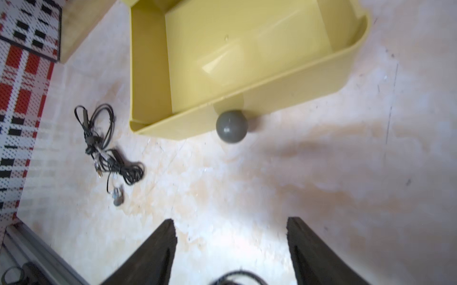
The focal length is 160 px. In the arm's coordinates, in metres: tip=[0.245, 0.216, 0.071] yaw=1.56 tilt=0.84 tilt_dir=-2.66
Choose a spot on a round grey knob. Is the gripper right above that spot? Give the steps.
Round grey knob: pixel (231, 125)
Spot straight below the gripper: (261, 214)
Offset right in the image ≈ -0.010 m
Offset up in the image ≈ 0.069 m
Image right, in the arm's axes = (cos(yaw), sin(yaw)) = (cos(1.56), sin(1.56)) = (0.011, 1.000)
Image up, in the arm's axes = (-sin(yaw), cos(yaw)) = (-1.000, 0.011)
Move = offset right * image right + offset up * image up = -0.010 * (0.011, 1.000) + 0.069 * (-1.000, 0.011) = (-0.069, -0.009) m
New position = tip + move = (0.245, 0.216) + (-0.069, -0.009) = (0.176, 0.207) m
Distance to move = sqrt((-0.069)^2 + (-0.009)^2) = 0.070 m
Lined up (within 0.02 m)? 0.070 >= 0.02, so no
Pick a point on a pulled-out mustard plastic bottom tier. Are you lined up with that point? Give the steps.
Pulled-out mustard plastic bottom tier: pixel (153, 73)
Spot straight below the gripper: (261, 214)
Offset right in the image ≈ -0.119 m
Offset up in the image ≈ 0.149 m
Image right, in the arm's axes = (cos(yaw), sin(yaw)) = (cos(1.56), sin(1.56)) = (0.011, 1.000)
Image up, in the arm's axes = (-sin(yaw), cos(yaw)) = (-1.000, 0.011)
Move = offset right * image right + offset up * image up = -0.119 * (0.011, 1.000) + 0.149 * (-1.000, 0.011) = (-0.150, -0.117) m
New position = tip + move = (0.245, 0.216) + (-0.150, -0.117) = (0.095, 0.099) m
Distance to move = sqrt((-0.150)^2 + (-0.117)^2) = 0.190 m
Lined up (within 0.02 m)? 0.190 >= 0.02, so no
